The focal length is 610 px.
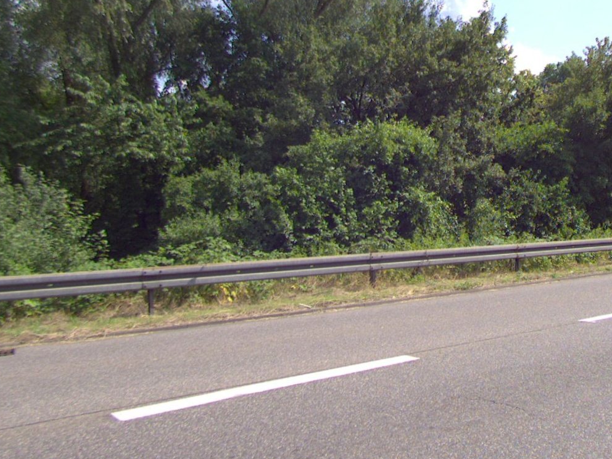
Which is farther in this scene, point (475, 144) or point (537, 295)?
point (475, 144)

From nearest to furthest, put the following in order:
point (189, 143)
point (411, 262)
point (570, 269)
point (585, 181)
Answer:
point (411, 262)
point (570, 269)
point (585, 181)
point (189, 143)

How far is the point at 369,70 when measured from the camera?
66.5ft

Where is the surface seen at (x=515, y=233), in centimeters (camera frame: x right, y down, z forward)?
(532, 11, 1505)

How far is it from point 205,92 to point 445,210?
1103 cm

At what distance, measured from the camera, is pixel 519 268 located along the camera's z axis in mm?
13306

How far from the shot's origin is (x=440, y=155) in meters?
18.4

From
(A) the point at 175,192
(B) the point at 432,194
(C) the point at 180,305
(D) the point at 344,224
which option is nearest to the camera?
(C) the point at 180,305

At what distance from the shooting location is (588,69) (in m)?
23.0

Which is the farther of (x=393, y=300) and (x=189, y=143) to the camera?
(x=189, y=143)

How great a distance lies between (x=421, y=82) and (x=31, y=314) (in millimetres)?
14616

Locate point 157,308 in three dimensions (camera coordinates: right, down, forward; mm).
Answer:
(-2289, 1185, 10058)

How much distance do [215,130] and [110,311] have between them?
42.3ft

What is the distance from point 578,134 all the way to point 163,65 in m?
15.6

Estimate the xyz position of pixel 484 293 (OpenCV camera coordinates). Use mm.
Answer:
(3364, 1174, 11269)

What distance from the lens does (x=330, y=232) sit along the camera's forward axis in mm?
14457

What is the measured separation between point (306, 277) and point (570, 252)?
670 centimetres

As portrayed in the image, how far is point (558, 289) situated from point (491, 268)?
2867mm

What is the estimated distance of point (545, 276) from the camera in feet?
42.8

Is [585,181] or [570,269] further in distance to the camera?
[585,181]

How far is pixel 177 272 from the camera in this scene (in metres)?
9.58

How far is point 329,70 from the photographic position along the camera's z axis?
811 inches

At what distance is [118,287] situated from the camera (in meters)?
9.23
